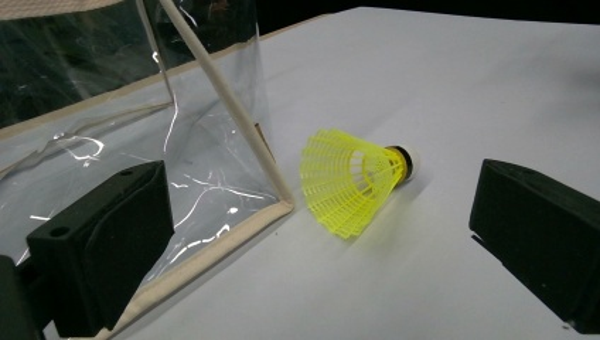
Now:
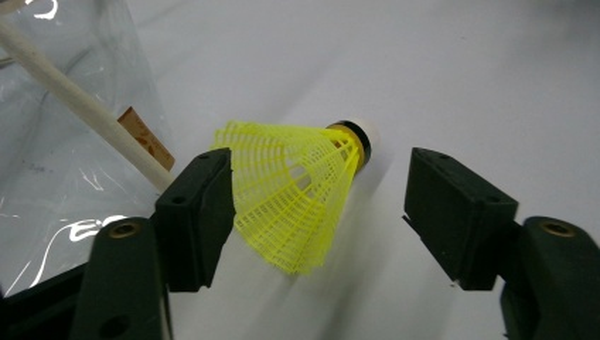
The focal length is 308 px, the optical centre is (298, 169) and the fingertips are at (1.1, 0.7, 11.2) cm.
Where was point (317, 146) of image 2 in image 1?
[377, 161]
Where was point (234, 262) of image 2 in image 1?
[306, 232]
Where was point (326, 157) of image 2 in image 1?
[383, 171]
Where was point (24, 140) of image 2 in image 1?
[179, 147]
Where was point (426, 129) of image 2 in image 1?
[461, 163]
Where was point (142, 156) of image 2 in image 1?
[263, 150]
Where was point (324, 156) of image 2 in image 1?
[382, 170]
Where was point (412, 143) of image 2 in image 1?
[448, 172]
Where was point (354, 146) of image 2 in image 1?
[401, 167]
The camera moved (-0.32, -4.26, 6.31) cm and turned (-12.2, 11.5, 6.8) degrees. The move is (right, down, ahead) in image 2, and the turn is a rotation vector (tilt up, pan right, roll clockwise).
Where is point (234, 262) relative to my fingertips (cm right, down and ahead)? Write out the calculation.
In image 1: (306, 232)
Lens distortion: small
With the camera's turn undone = (306, 232) rotated by (12.2, -11.5, -6.8) degrees = (248, 168)
Parallax in y = 168 − 262 = -94 px
Pixels from centre = 168 − 169 = -1 px
Depth = (focal length × move down − pixels from centre × move ahead) / parallax = (308 × (-4.26) − (-1) × 6.31) / (-94) = (-1312.08 − (-6.31)) / (-94) = -1305.77 / (-94) = 13.9 cm
Right of the camera = (x − centre x) × depth / focal length = (234 − 298) × 13.9 / 308 = -2.9 cm
Down from the camera = (y − centre y) × depth / focal length = (262 − 169) × 13.9 / 308 = 4.2 cm
From the fingertips = (right, down, depth) − fingertips = (-2.9, 4.2, 13.9) − (1.1, 0.7, 11.2) = (-4.0, 3.5, 2.7) cm
Is that point where the fingertips would close? no
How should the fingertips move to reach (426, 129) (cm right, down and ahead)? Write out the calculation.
In image 1: (461, 163)
Lens distortion: small
With the camera's turn undone = (461, 163) rotated by (12.2, -11.5, -6.8) degrees = (387, 84)
Parallax in y = 84 − 129 = -45 px
Pixels from centre = 84 − 169 = -85 px
Depth = (focal length × move down − pixels from centre × move ahead) / parallax = (308 × (-4.26) − (-85) × 6.31) / (-45) = (-1312.08 − (-536.35)) / (-45) = -775.73 / (-45) = 17.2 cm
Right of the camera = (x − centre x) × depth / focal length = (426 − 298) × 17.2 / 308 = 7.1 cm
Down from the camera = (y − centre y) × depth / focal length = (129 − 169) × 17.2 / 308 = -2.2 cm
From the fingertips = (right, down, depth) − fingertips = (7.1, -2.2, 17.2) − (1.1, 0.7, 11.2) = (6.0, -2.9, 6.0) cm
Is that point where the fingertips would close? no
